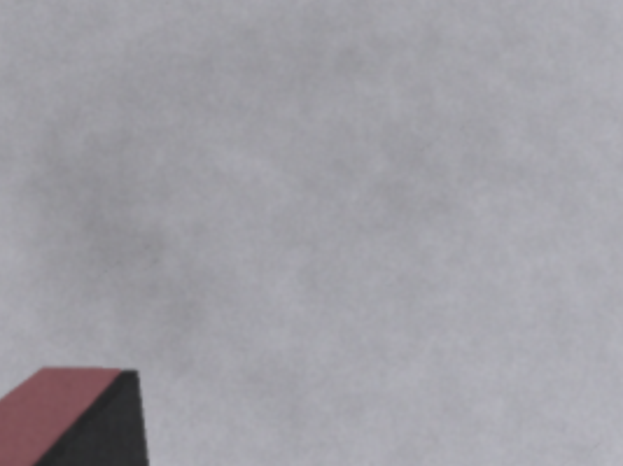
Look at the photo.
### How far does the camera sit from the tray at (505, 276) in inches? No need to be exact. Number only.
5

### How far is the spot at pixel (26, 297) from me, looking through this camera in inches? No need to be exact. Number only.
6

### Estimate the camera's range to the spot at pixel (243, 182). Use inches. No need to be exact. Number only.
6

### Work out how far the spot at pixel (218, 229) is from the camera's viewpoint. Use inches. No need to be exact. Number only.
6

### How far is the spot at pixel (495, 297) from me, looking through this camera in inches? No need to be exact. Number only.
5

